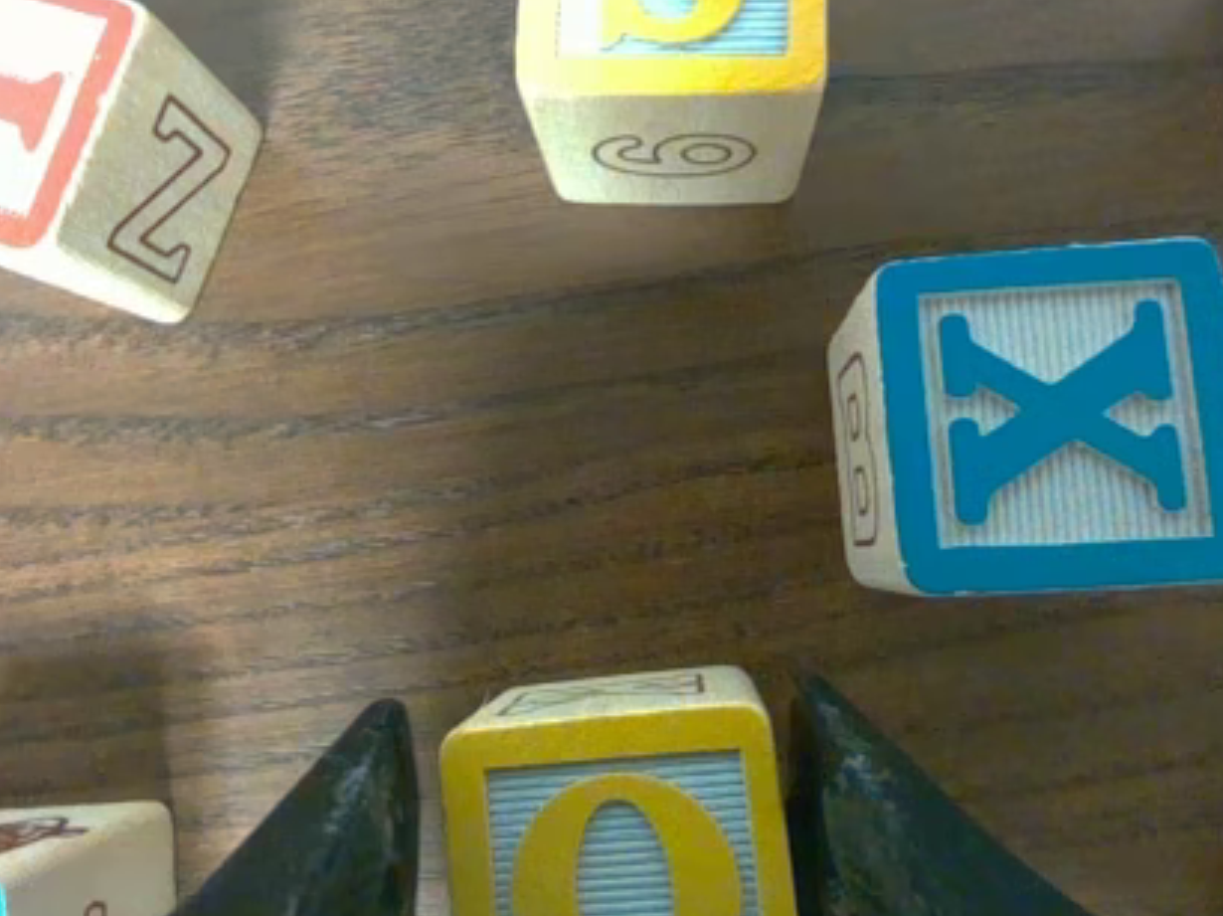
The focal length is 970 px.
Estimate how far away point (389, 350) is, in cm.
12.4
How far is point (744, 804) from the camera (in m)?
0.082
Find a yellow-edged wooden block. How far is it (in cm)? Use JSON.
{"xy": [615, 807], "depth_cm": 8.2}
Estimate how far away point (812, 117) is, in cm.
9.8
